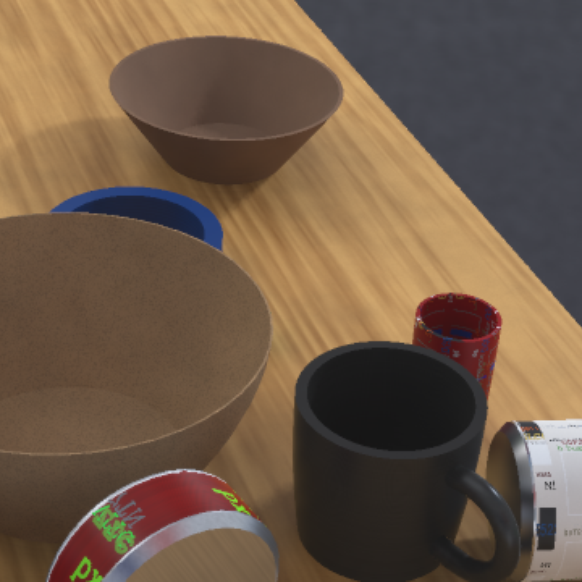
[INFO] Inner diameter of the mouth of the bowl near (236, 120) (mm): 132mm
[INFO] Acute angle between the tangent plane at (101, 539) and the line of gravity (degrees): 54°
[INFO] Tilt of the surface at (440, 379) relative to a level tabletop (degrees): 89°
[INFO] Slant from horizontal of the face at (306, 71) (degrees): 56°
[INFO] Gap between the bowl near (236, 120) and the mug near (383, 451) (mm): 229mm
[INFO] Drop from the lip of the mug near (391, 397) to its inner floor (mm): 63mm
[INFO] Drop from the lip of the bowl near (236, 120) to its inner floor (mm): 44mm
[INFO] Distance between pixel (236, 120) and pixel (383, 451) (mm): 410mm
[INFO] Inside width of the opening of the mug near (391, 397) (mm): 69mm
